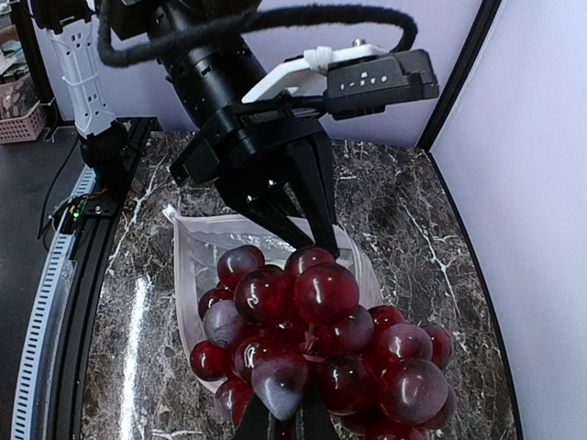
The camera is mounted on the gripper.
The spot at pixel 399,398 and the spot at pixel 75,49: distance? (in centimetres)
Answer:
Estimated: 50.4 cm.
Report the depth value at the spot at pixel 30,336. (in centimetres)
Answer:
Its depth is about 36.6 cm.
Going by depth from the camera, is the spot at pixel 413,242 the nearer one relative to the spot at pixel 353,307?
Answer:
No
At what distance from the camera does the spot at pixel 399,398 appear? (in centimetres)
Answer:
The depth is 7.3 cm.
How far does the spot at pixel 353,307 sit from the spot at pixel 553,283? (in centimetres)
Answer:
They're about 53.1 cm apart.
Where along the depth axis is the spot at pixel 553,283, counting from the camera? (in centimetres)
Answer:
Approximately 39.0 cm.
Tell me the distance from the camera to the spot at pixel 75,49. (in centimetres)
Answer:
32.8 cm, roughly.
